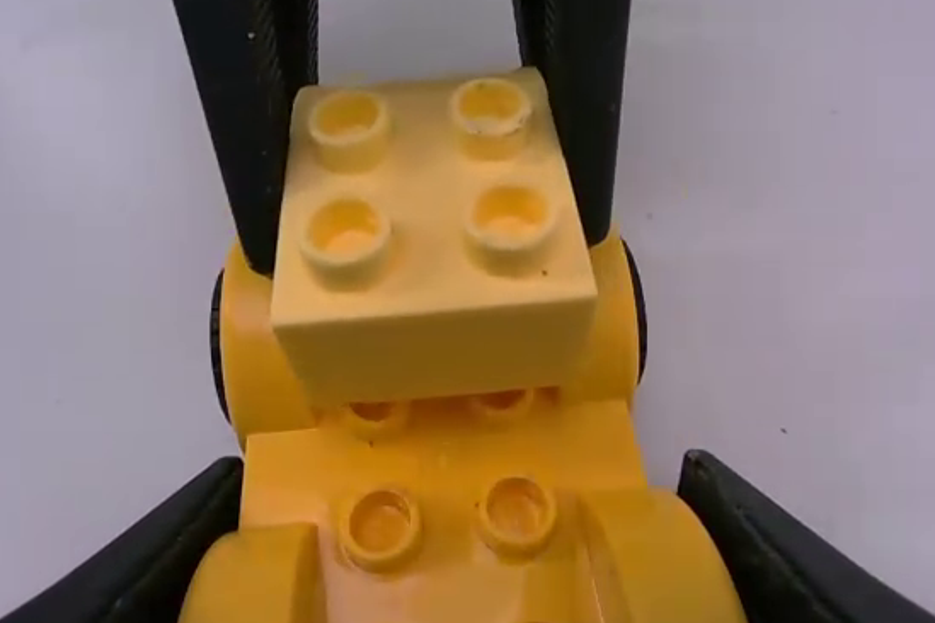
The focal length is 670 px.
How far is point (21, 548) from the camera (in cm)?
10.2
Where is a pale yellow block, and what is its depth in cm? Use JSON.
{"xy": [431, 215], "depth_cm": 7.4}
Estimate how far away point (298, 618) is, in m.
0.067
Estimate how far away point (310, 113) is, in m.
0.081
